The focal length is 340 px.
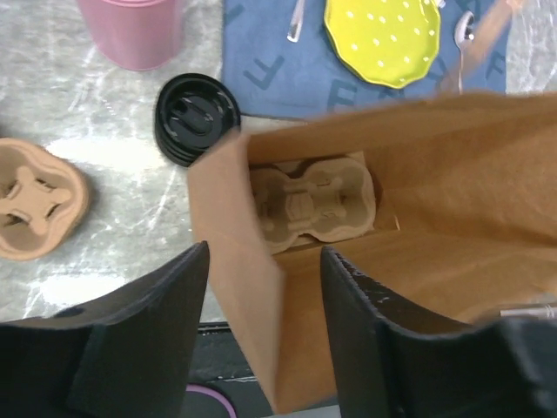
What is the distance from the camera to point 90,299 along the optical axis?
39.5cm

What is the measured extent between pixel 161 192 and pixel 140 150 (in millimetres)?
56

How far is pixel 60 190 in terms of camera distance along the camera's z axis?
0.364 m

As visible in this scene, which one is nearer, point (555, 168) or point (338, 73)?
point (555, 168)

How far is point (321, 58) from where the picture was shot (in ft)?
1.571

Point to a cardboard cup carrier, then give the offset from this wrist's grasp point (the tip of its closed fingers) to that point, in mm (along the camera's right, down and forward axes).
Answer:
(313, 201), offset (53, -30, 296)

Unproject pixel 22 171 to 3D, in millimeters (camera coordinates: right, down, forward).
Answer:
(-266, -42, 350)

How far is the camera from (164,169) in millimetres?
420

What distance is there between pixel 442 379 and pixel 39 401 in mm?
57

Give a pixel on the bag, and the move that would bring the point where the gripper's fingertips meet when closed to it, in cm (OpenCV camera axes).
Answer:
[248, 288], offset (-0.8, 2.0, 1.6)

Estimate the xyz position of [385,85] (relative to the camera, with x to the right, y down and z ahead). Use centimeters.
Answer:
(16.1, -18.7, 50.5)

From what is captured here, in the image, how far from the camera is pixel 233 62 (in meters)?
0.437

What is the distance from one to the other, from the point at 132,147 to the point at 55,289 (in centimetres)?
18.5

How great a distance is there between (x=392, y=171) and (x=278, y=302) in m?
0.352

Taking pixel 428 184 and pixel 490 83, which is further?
pixel 490 83

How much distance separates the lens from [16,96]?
14.64 inches

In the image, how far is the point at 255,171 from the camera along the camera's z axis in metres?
0.410

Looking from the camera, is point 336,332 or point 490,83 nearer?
point 336,332

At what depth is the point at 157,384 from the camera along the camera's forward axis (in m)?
0.086
